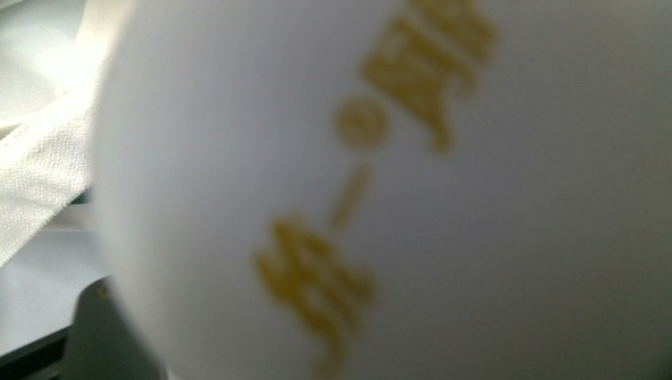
camera-to-spot at pixel 24,30 minus camera-to-spot at pixel 35,227 (mm)? Roughly is fine. Just the number. Answer: 106
Let me know the depth of the spot at pixel 57,276. [mm] Roughly is fine. Just the number. Answer: 190
Please tell me the depth of the spot at pixel 42,205 as seen from the camera. [mm] Roughly is fine. Just the number. Answer: 106
